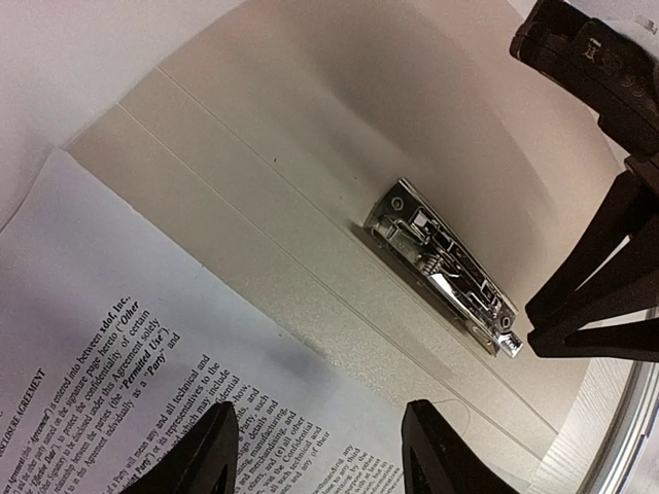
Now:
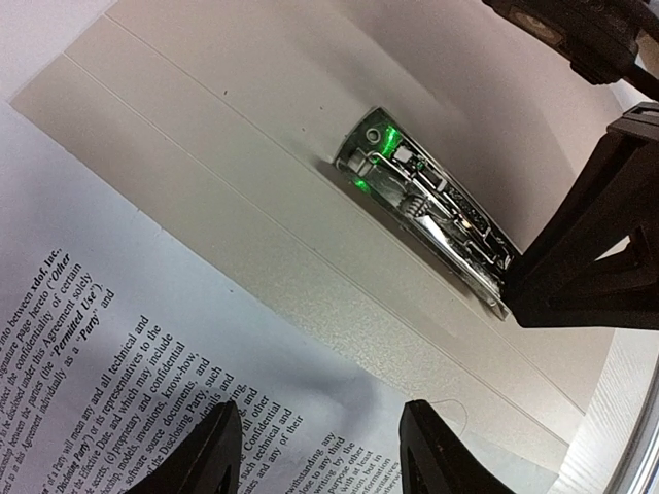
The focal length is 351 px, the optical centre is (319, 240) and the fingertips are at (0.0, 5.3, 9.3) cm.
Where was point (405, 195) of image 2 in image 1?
[421, 254]
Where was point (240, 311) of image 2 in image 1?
[283, 351]
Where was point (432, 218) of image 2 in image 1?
[443, 275]
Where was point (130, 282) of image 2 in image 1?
[195, 327]
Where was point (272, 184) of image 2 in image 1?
[311, 245]
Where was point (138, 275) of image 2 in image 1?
[199, 321]
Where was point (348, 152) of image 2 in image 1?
[377, 218]
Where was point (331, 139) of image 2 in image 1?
[362, 206]
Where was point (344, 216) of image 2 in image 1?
[368, 272]
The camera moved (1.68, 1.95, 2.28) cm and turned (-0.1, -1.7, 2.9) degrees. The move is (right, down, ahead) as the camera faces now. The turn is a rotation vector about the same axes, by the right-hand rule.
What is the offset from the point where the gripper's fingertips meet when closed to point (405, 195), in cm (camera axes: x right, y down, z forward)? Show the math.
In image 1: (421, 254)
Lens distortion: small
Corrected for the turn = (421, 254) rotated by (0.1, 1.7, -2.9) degrees = (433, 248)
Parallax in y = 248 - 195 = 53 px
Pixels from centre = 248 - 240 = 8 px
Depth = (focal length * move down - pixels from centre * move ahead) / parallax = (351 * 1.95 - 8 * 2.28) / 53 = (684.45 - 18.24) / 53 = 666.21 / 53 = 12.6 cm
Right of the camera = (x - centre x) * depth / focal length = (405 - 319) * 12.6 / 351 = 3.1 cm
Down from the camera = (y - centre y) * depth / focal length = (195 - 240) * 12.6 / 351 = -1.6 cm
From the fingertips = (right, down, depth) - fingertips = (3.1, -1.6, 12.6) - (0.0, 5.3, 9.3) = (3.1, -6.9, 3.3) cm
If I closed now, would that point be between the fingertips? no
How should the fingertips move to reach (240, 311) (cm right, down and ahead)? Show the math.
In image 1: (283, 351)
Lens distortion: small
Corrected for the turn = (283, 351) rotated by (0.1, 1.7, -2.9) degrees = (299, 351)
Parallax in x = 299 - 240 = 59 px
Pixels from centre = 299 - 319 = -20 px
Depth = (focal length * move right - pixels from centre * move ahead) / parallax = (351 * 1.68 - (-20) * 2.28) / 59 = (589.68 - (-45.6)) / 59 = 635.28 / 59 = 10.8 cm
Right of the camera = (x - centre x) * depth / focal length = (240 - 319) * 10.8 / 351 = -2.4 cm
Down from the camera = (y - centre y) * depth / focal length = (311 - 240) * 10.8 / 351 = 2.2 cm
From the fingertips = (right, down, depth) - fingertips = (-2.4, 2.2, 10.8) - (0.0, 5.3, 9.3) = (-2.4, -3.1, 1.5) cm
If I closed now, would that point be between the fingertips? no
